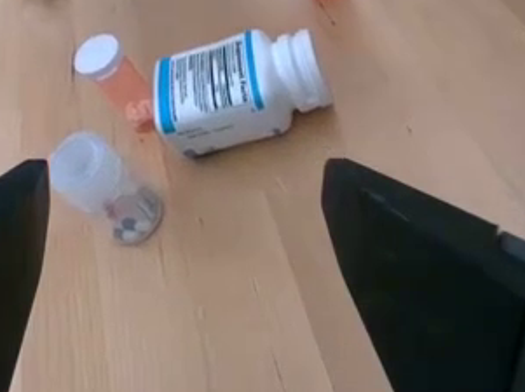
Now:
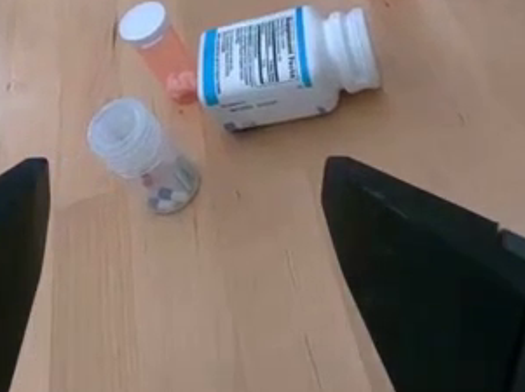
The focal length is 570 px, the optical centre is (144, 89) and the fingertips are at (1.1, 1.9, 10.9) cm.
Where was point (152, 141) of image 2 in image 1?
[112, 172]
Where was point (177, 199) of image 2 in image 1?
[141, 229]
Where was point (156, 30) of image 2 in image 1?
[110, 62]
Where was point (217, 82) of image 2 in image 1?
[172, 110]
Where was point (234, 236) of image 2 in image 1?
[199, 261]
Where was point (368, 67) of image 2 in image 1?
[318, 86]
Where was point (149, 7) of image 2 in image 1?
[102, 40]
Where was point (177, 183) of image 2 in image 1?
[140, 213]
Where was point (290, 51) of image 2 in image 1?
[241, 75]
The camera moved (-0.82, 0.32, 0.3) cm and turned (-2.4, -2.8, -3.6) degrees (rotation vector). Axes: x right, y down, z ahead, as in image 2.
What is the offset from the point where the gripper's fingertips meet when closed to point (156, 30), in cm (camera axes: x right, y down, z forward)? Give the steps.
Same point in image 1: (110, 62)
Lens distortion: small
Corrected for the turn = (110, 62) rotated by (2.4, 2.8, 3.6) degrees = (140, 37)
Disparity in x = 140 − 156 = -16 px
Pixels from centre = 140 − 144 = -4 px
Depth = (focal length × move right − pixels from centre × move ahead) ÷ disparity = (570 × (-0.82) − (-4) × 0.3) ÷ (-16) = (-467.4 − (-1.2)) ÷ (-16) = -466.2 ÷ (-16) = 29.1 cm
Right of the camera = (x − centre x) × depth ÷ focal length = (156 − 144) × 29.1 ÷ 570 = 0.6 cm
Down from the camera = (y − centre y) × depth ÷ focal length = (30 − 89) × 29.1 ÷ 570 = -3.0 cm
Offset = (right, down, depth) − fingertips = (0.6, -3.0, 29.1) − (1.1, 1.9, 10.9) = (-0.5, -4.9, 18.2) cm
Would the fingertips close on that exact spot? no
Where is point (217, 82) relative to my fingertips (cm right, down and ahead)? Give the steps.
Same point in image 1: (172, 110)
Lens distortion: small
Corrected for the turn = (172, 110) rotated by (2.4, 2.8, 3.6) degrees = (199, 89)
Disparity in x = 199 − 217 = -18 px
Pixels from centre = 199 − 144 = 55 px
Depth = (focal length × move right − pixels from centre × move ahead) ÷ disparity = (570 × (-0.82) − 55 × 0.3) ÷ (-18) = (-467.4 − 16.5) ÷ (-18) = -483.9 ÷ (-18) = 26.9 cm
Right of the camera = (x − centre x) × depth ÷ focal length = (217 − 144) × 26.9 ÷ 570 = 3.4 cm
Down from the camera = (y − centre y) × depth ÷ focal length = (82 − 89) × 26.9 ÷ 570 = -0.3 cm
Offset = (right, down, depth) − fingertips = (3.4, -0.3, 26.9) − (1.1, 1.9, 10.9) = (2.3, -2.2, 16.0) cm
Would the fingertips close on that exact spot? no
